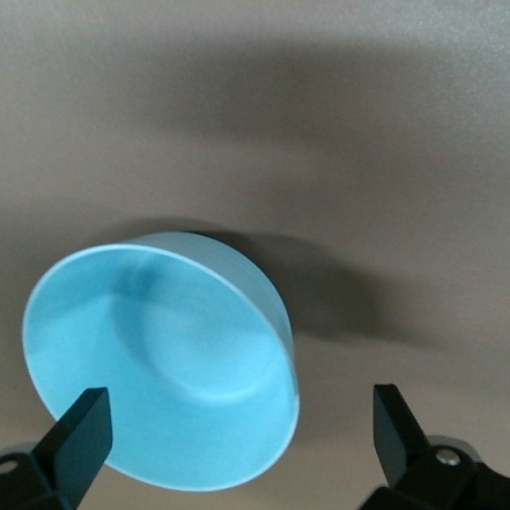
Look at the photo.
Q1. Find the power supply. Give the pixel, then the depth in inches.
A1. no power supply visible

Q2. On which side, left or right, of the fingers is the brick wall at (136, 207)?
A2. not in view

Q3. Find a blue bowl. Give the pixel, then the depth in inches.
A3. (162, 366), 9.3 inches

